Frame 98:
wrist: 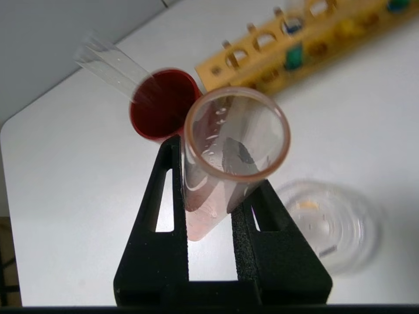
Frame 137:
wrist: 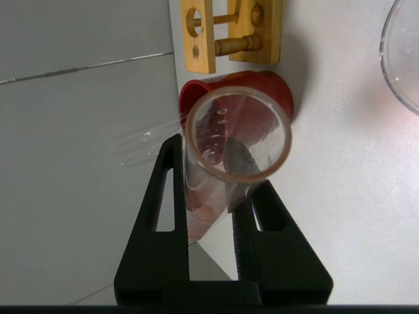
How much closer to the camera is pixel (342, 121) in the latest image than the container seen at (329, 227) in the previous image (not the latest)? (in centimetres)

5.3 cm

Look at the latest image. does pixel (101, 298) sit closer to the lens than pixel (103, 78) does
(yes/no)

No

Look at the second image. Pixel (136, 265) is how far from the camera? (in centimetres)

7.1 cm

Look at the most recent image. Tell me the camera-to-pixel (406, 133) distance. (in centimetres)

21.4 cm

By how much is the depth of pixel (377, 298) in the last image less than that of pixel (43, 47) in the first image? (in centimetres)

12.4 cm

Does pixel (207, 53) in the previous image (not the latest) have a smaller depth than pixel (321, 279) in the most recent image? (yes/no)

No

